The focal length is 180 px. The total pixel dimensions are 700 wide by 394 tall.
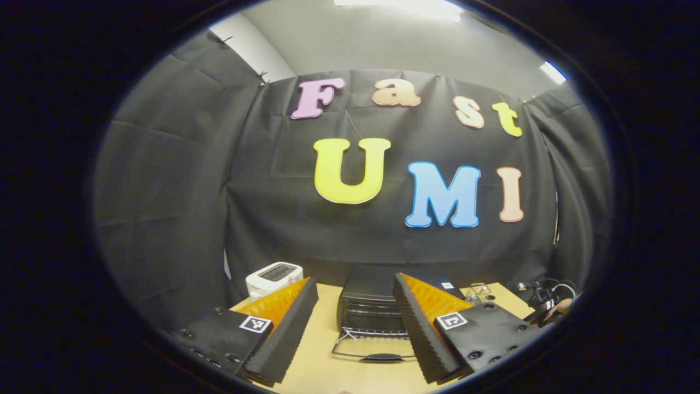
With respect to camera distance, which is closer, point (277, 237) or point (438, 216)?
point (438, 216)

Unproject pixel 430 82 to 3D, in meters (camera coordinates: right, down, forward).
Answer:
(0.501, -0.846, 0.776)

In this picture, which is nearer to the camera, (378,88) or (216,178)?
(216,178)

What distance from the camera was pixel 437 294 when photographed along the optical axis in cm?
9.8

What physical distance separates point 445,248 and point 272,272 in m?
0.702

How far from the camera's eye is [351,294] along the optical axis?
389mm

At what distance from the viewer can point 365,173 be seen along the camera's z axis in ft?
2.495

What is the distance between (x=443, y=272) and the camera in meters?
0.508

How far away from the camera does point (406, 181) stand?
714 mm

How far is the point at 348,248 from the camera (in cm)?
72.6

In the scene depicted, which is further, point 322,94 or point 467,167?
point 322,94

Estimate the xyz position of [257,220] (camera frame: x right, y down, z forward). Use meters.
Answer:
(-0.473, 0.118, 0.792)

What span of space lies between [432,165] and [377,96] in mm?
548

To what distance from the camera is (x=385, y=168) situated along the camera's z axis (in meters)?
0.738

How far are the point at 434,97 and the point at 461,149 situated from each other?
1.314 ft

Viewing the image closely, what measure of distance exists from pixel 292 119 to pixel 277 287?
908 mm

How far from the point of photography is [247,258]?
805mm

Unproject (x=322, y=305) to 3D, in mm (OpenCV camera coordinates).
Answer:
(-108, 466, 563)

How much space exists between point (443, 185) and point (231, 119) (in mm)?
1180

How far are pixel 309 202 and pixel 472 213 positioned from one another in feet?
2.405

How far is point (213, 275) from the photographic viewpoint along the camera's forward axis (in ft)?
1.953
